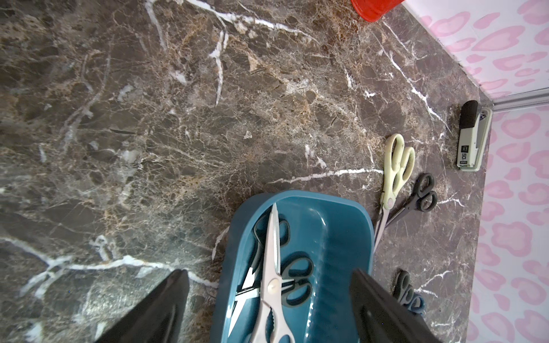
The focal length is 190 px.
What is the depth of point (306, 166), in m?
0.252
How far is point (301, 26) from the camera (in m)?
0.241
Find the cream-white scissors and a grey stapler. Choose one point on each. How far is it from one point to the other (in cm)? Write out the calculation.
Cream-white scissors: pixel (399, 157), depth: about 33.0 cm
Grey stapler: pixel (475, 116), depth: about 43.8 cm
Offset across the image: about 26.6 cm
Depth offset = 43.8 - 33.0 = 10.8 cm
Total distance = sqrt(offset across the image^2 + depth offset^2) = sqrt(26.6^2 + 10.8^2) = 28.7 cm
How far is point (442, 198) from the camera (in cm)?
43.6
